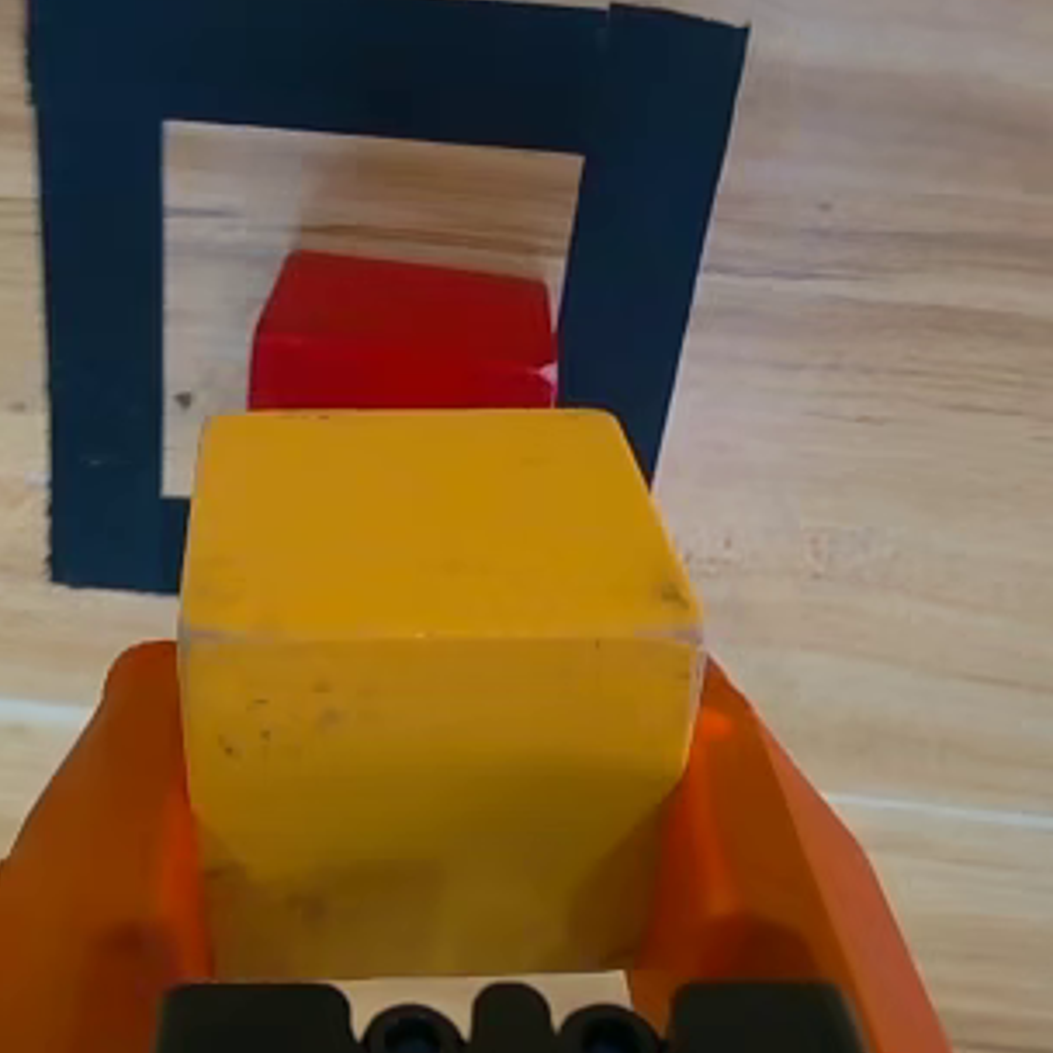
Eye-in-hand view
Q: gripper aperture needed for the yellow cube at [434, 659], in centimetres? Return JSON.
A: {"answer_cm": 4.3}
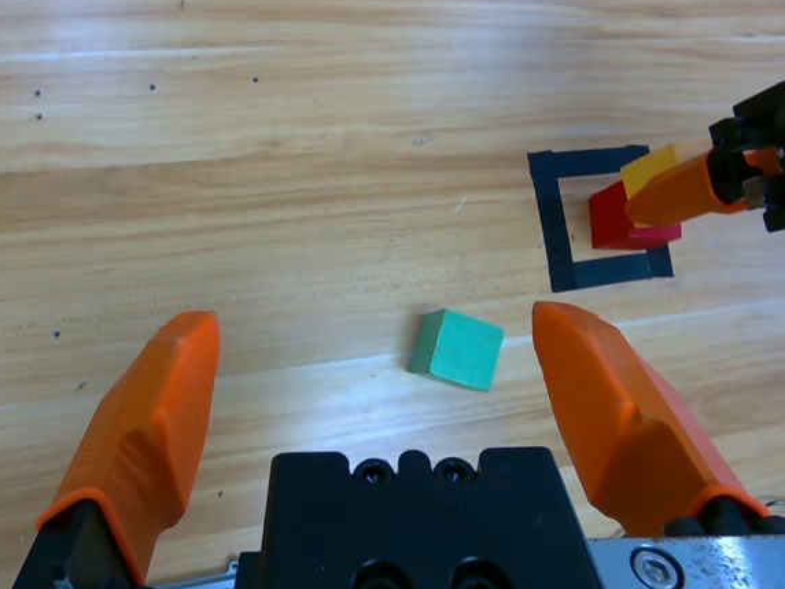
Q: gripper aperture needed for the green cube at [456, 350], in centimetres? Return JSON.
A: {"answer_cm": 4.2}
